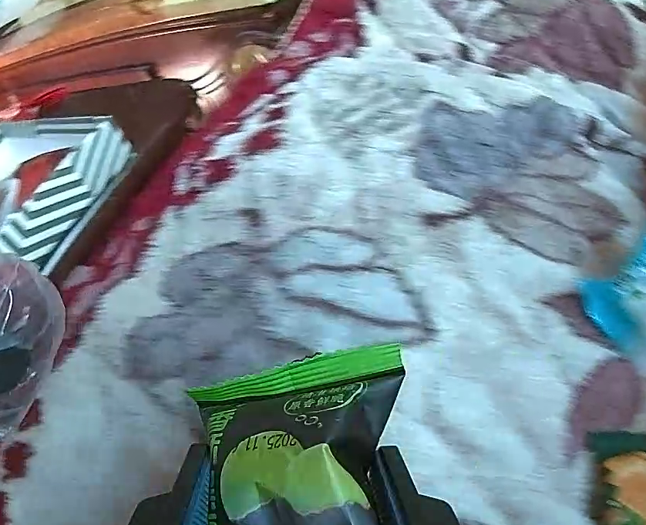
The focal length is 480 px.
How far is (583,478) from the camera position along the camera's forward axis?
0.146 metres

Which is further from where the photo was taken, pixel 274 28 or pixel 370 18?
pixel 274 28

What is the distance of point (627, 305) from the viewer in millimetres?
170

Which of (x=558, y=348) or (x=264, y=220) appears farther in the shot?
(x=264, y=220)

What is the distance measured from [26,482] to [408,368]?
193 millimetres

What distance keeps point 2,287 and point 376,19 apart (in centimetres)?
36.7

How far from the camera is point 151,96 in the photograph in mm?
372

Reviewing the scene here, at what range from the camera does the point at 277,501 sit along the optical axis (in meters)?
0.092

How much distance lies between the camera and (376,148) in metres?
0.264

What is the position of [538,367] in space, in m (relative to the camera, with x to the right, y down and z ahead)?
(0.088, 0.039, 0.175)

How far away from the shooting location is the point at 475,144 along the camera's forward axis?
0.839 feet

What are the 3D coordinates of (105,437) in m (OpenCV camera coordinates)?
(-0.100, 0.077, 0.190)

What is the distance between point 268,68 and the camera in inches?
14.86

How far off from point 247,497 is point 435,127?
0.763 ft

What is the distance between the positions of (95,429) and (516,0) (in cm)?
40.5

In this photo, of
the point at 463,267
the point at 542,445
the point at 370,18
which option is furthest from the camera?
the point at 370,18

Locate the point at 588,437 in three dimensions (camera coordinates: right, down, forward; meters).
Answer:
(0.105, 0.063, 0.155)

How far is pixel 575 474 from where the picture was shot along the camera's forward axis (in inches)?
5.80

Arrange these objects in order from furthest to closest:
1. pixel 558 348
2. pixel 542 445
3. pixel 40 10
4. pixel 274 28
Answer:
pixel 40 10 > pixel 274 28 > pixel 558 348 > pixel 542 445

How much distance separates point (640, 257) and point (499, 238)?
68 millimetres

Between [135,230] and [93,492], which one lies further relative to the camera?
[135,230]

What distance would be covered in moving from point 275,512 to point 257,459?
13 mm

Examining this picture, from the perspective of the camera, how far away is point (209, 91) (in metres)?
0.670
